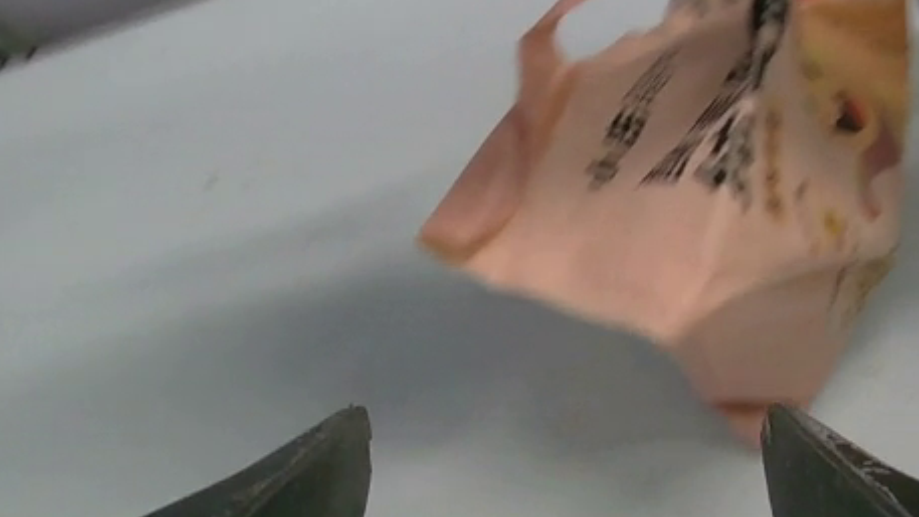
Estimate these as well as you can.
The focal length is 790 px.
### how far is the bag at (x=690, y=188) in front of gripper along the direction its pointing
121 mm.

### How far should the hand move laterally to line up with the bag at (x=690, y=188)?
42 mm right.

